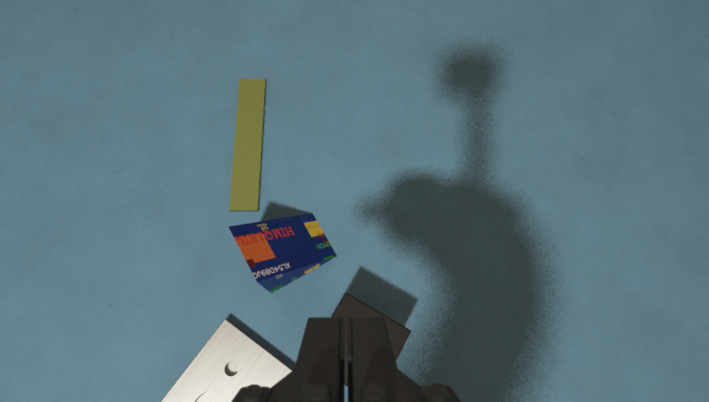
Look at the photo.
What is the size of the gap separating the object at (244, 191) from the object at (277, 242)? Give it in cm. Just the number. 2.4
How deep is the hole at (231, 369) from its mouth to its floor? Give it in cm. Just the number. 0.6
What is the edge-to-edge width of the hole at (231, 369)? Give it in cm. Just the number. 1.0
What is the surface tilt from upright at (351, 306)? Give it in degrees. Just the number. 90
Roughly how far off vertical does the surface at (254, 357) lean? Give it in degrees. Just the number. 90
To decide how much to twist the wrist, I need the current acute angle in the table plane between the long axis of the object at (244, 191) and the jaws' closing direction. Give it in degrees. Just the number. 90
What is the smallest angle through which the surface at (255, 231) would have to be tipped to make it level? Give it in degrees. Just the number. 50
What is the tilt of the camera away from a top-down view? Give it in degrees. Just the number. 17
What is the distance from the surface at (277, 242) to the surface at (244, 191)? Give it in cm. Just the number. 7.5
